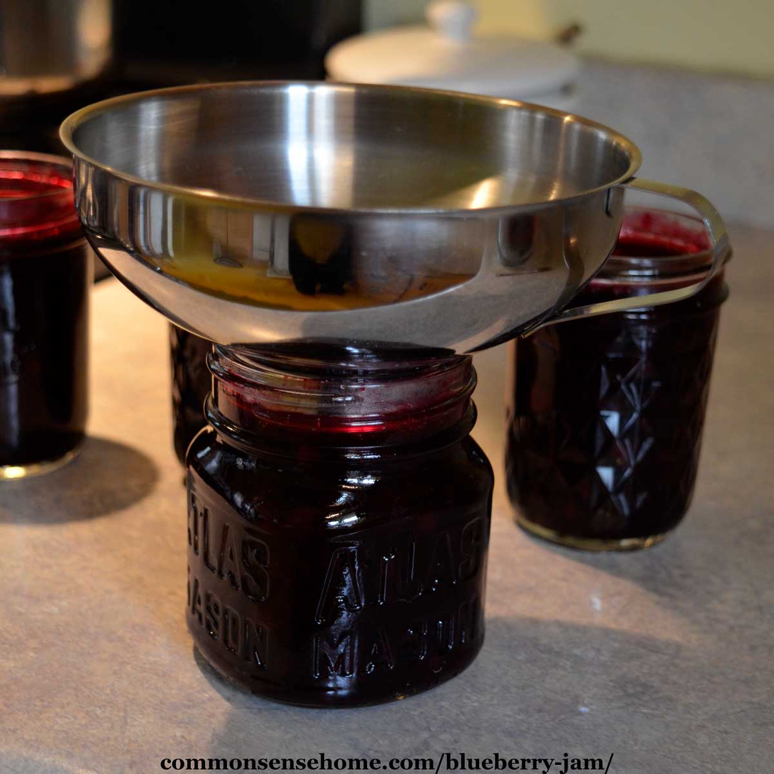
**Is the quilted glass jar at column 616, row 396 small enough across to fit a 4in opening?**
yep

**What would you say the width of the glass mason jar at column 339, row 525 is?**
about 2.9in

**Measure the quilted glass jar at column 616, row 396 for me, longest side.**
about 4.0in

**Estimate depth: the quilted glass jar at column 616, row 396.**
about 20.8in

